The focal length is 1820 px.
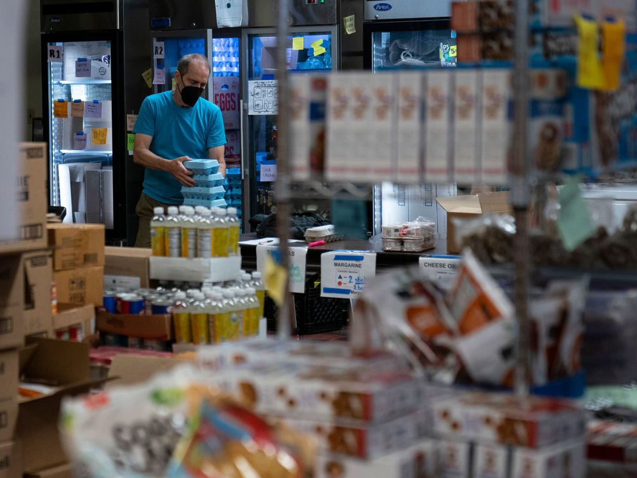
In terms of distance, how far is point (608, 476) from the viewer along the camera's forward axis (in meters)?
4.54

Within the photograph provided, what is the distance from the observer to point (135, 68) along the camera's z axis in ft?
53.0

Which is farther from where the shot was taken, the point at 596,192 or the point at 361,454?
the point at 596,192

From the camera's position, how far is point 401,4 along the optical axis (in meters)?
14.2

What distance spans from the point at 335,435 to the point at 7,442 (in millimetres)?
3397

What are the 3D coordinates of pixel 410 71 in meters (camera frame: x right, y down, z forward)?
(0.21, -0.39, 4.25)

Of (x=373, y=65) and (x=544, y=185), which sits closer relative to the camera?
(x=544, y=185)

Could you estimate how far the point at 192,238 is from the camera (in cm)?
852

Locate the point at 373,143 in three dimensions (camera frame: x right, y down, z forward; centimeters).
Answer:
(13, -22, 424)

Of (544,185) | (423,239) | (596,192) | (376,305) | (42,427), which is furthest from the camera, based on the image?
(596,192)

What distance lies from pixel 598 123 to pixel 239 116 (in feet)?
37.0

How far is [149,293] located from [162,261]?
0.58ft

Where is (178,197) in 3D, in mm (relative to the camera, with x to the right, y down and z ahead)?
(-1016, -302, 13173)

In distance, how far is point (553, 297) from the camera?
13.5 ft

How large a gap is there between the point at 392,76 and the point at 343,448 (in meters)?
1.18

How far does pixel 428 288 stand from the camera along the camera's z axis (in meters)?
4.00

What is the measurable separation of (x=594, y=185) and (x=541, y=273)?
168 cm

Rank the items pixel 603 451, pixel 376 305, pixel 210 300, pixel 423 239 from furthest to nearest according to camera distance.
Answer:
pixel 423 239, pixel 210 300, pixel 603 451, pixel 376 305

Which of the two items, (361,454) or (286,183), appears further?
(286,183)

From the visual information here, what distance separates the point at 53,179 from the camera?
16.8 m

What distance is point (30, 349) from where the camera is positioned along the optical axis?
7.34 m

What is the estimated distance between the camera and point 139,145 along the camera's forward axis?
42.2 ft

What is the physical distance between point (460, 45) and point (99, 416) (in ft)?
5.58
